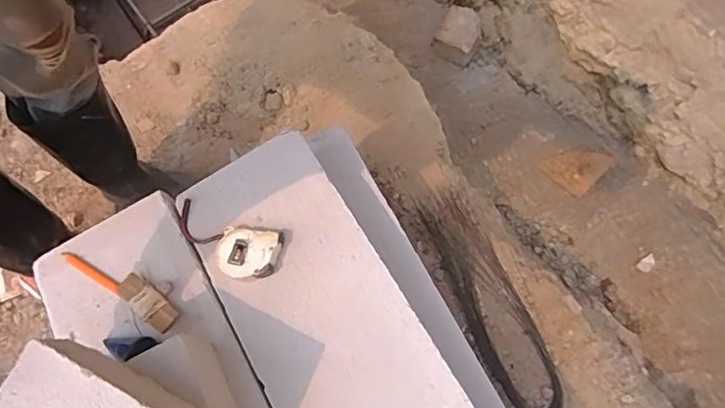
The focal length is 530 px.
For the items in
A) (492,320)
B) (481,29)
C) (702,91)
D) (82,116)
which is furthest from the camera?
(481,29)

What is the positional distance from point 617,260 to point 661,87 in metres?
0.399

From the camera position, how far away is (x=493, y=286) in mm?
930

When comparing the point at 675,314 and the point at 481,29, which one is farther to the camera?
the point at 481,29

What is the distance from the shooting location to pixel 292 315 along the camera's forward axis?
2.102 feet

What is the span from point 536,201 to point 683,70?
0.403 metres

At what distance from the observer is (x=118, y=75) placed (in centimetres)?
116.2

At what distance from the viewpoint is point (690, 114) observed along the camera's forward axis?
45.27 inches

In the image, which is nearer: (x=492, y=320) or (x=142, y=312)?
(x=142, y=312)

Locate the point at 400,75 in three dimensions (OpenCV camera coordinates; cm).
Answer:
(7.5, -25.8, 106.5)

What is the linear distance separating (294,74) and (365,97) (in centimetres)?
16.2

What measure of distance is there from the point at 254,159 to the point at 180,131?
46.2cm

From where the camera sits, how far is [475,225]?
0.955m

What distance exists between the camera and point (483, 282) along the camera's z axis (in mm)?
932

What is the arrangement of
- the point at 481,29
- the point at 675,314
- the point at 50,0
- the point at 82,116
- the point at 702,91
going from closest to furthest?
the point at 50,0 < the point at 82,116 < the point at 702,91 < the point at 675,314 < the point at 481,29

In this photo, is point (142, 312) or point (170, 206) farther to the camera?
point (170, 206)

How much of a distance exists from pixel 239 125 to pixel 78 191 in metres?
0.358

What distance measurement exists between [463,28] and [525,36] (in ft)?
0.529

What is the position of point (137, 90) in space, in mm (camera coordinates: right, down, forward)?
(-496, -250, 1141)

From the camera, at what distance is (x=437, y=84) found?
144.7cm

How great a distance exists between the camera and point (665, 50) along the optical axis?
3.730 ft

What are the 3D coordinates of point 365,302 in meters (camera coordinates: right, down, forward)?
(0.003, 0.119, 0.639)

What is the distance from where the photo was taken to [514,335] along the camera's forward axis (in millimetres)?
905
